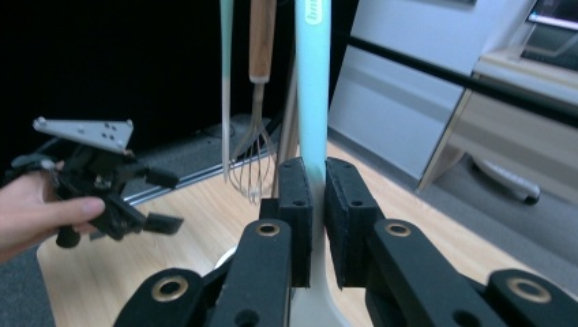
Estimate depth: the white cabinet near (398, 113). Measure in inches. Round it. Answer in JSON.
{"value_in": 62}
